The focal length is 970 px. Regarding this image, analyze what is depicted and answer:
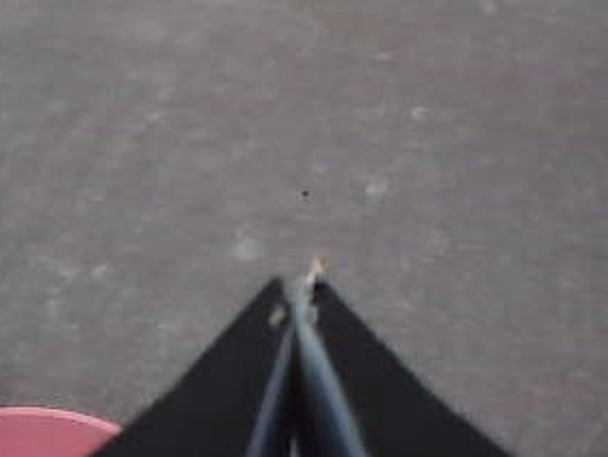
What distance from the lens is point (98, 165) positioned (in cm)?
58.0

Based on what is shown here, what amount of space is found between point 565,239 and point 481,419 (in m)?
0.133

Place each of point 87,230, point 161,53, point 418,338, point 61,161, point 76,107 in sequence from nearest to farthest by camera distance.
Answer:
point 418,338 < point 87,230 < point 61,161 < point 76,107 < point 161,53

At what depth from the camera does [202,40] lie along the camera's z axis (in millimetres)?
692

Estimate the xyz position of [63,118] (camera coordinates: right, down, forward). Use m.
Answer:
(-0.153, -0.070, 0.617)

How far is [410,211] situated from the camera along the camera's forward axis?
54.9 centimetres

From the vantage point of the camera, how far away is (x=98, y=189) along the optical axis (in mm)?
564

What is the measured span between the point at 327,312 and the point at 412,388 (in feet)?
0.068

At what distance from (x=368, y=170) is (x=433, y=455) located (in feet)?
1.617

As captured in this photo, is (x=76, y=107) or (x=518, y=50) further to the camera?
(x=518, y=50)

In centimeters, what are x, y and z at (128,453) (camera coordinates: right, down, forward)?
(-1.5, 1.9, 8.7)

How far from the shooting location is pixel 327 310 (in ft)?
0.391

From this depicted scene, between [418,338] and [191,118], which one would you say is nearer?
[418,338]

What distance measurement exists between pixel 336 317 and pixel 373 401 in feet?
0.070

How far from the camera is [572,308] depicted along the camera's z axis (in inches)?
19.35

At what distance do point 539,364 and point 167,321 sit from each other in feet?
0.585

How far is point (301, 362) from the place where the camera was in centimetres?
11.5

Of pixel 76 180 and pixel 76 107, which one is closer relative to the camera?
pixel 76 180

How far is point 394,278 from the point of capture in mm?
508

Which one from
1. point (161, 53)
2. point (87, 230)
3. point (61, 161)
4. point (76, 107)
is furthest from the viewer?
point (161, 53)

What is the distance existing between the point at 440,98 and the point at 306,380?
1.763 feet

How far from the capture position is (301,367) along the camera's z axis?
0.116 metres

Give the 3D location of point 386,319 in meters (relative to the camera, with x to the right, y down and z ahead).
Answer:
(0.040, 0.044, 0.487)
